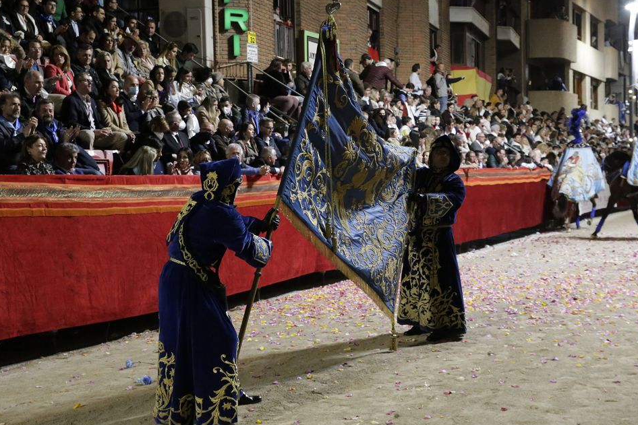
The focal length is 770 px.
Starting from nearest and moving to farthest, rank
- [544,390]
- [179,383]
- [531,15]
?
[179,383], [544,390], [531,15]

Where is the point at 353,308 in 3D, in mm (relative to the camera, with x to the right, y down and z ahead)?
(383, 1076, 8694)

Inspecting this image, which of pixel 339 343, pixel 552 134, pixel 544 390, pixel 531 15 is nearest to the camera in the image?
pixel 544 390

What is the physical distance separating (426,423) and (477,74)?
28.3m

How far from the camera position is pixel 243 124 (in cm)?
1127

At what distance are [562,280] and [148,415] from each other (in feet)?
22.4

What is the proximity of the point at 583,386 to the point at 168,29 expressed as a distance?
14.0 m

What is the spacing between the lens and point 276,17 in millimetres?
19026

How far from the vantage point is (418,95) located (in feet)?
70.2

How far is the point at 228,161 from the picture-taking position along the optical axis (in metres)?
4.52

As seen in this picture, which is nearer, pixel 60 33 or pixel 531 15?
pixel 60 33

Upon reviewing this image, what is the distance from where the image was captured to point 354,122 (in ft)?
19.5

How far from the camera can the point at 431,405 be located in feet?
16.2

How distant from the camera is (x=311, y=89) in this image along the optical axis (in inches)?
214

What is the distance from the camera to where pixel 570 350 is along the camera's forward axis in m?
6.37

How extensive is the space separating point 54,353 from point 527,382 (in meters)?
3.92

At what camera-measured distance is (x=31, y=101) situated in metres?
8.80

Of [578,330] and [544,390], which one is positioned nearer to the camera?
[544,390]

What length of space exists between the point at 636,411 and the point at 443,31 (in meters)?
27.3

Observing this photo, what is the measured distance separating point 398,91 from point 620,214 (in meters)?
7.77

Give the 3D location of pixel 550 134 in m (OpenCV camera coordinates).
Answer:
(8.56, -2.89, 28.61)

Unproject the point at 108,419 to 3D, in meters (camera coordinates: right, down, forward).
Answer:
(-1.31, 1.29, 4.82)

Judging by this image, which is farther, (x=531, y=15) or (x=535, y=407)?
(x=531, y=15)
